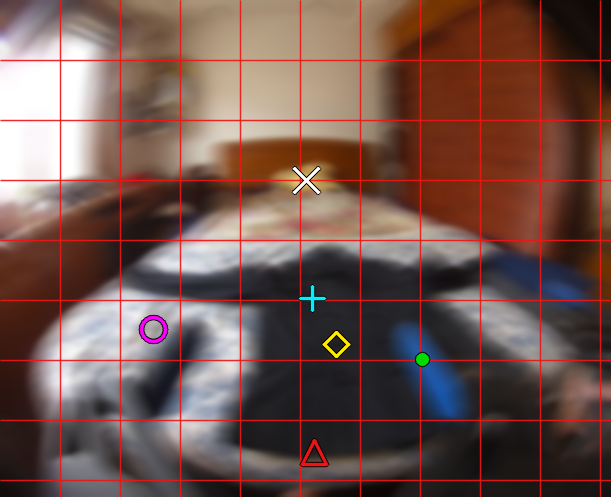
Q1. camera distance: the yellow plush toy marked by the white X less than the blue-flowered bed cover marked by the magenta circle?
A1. no

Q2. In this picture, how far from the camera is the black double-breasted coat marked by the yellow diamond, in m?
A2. 0.414 meters

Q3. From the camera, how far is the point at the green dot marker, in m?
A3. 0.084 meters

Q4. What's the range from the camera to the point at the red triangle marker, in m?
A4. 0.206 meters

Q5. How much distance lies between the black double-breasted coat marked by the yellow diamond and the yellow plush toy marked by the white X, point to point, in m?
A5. 1.655 meters

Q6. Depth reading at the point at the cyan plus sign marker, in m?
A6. 0.586 meters

